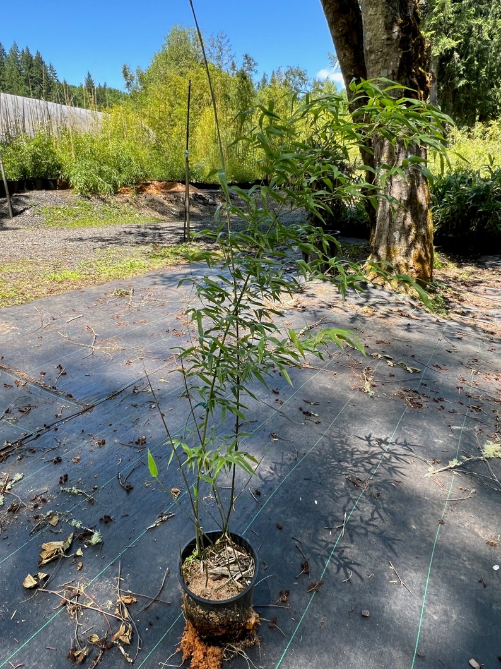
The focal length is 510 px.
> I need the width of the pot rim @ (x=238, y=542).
The width of the pot rim @ (x=238, y=542) is 17.0 centimetres.
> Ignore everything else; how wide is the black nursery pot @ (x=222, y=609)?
In reality, the black nursery pot @ (x=222, y=609) is 13.7 centimetres wide.
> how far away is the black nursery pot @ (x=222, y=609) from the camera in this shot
The range from the camera to the black nursery pot @ (x=222, y=609) is 98.1 centimetres.
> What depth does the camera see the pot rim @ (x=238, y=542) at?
The pot rim @ (x=238, y=542) sits 107.2 centimetres from the camera.
